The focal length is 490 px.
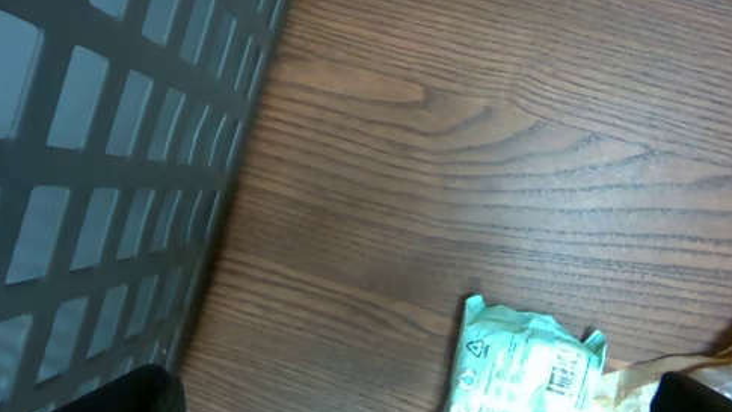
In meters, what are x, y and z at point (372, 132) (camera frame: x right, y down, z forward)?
(0.004, -0.043, 0.286)

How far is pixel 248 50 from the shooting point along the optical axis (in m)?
0.25

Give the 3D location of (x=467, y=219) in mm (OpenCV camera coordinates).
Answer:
(58, 8, 277)

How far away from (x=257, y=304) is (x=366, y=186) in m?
0.10

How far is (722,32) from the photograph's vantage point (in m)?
0.26

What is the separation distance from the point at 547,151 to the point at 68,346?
23.7cm

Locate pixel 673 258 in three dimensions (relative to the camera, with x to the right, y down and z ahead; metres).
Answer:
(0.172, 0.029, 0.258)

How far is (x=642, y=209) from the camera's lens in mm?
261

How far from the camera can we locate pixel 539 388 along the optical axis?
247 mm

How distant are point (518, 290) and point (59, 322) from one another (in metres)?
0.21

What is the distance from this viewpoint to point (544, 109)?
27.0 centimetres

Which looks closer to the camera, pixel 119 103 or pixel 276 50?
pixel 119 103

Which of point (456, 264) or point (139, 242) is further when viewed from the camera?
point (456, 264)

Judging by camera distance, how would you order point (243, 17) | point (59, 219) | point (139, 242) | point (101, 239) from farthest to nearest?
1. point (243, 17)
2. point (139, 242)
3. point (101, 239)
4. point (59, 219)

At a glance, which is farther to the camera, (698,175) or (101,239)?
(698,175)

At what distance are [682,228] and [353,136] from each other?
0.19 metres

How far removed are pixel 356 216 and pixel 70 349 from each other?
0.16 metres

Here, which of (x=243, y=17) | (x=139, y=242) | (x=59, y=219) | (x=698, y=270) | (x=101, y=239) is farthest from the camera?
(x=698, y=270)

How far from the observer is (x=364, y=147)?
0.940 feet

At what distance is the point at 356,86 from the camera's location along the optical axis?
0.943 ft

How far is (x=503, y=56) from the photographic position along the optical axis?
0.27 metres

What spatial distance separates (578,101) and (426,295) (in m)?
0.14

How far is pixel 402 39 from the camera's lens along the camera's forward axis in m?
0.28
